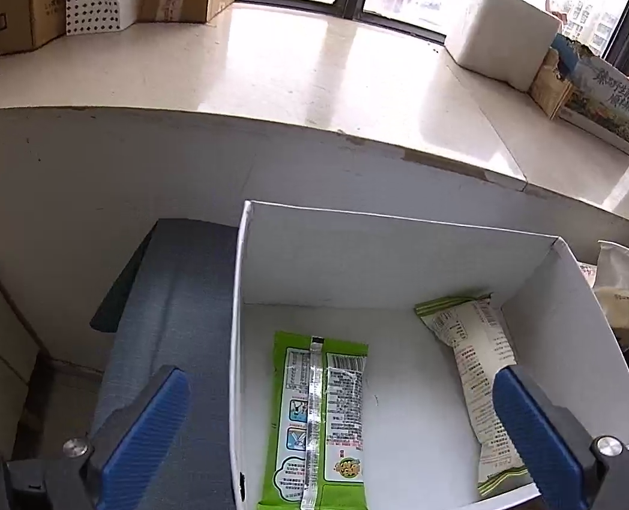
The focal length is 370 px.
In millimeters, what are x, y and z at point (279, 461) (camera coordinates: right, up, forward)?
(-27, -142, 227)

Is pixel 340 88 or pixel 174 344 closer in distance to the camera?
pixel 174 344

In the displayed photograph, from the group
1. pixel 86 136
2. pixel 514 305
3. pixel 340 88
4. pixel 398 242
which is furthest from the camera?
pixel 340 88

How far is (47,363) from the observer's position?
28.91 inches

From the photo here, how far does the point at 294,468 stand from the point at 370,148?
267 millimetres

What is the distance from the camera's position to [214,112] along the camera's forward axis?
29.8 centimetres

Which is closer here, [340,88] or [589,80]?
[340,88]

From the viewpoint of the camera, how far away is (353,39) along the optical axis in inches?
21.41

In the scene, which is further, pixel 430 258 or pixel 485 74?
pixel 485 74

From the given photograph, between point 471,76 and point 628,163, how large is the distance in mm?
387

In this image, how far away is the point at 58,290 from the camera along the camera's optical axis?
49.5cm

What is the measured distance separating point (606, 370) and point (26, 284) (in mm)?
781

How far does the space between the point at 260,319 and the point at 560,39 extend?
71.2 cm

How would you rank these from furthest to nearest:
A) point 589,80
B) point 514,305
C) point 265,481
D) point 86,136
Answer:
point 589,80
point 514,305
point 86,136
point 265,481

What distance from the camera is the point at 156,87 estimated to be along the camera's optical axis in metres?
0.319

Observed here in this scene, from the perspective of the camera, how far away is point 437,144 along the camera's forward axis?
336 mm

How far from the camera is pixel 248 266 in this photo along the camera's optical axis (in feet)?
0.941

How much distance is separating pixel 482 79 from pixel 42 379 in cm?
120.2

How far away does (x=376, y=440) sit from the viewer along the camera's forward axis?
259 mm

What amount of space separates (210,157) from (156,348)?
0.176 meters

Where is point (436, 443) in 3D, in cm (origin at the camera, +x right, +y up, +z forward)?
(9.8, -15.5, 26.3)

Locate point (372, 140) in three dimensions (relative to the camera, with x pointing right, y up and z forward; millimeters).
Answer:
(50, 102, 313)

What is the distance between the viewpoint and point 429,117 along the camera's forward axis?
0.378 meters
